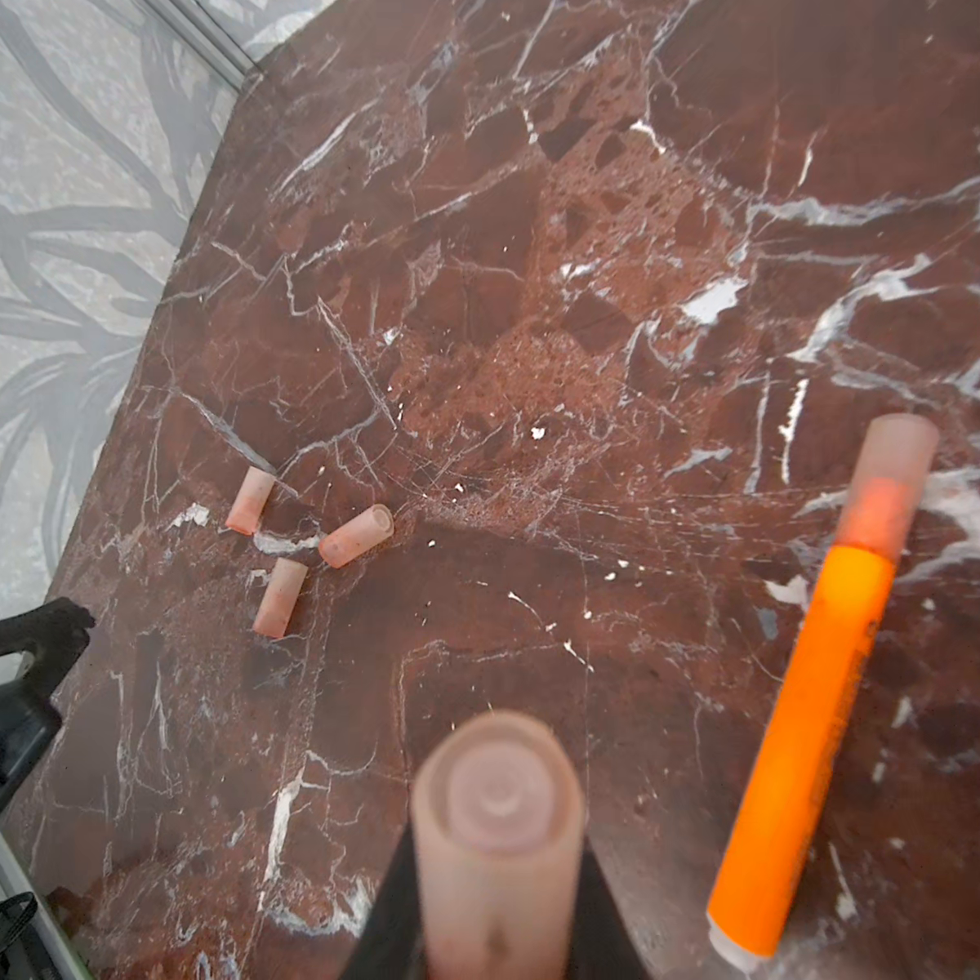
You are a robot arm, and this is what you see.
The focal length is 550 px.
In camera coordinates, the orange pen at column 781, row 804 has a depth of 13.3 centimetres.
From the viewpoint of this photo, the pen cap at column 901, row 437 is 14.2 centimetres away.
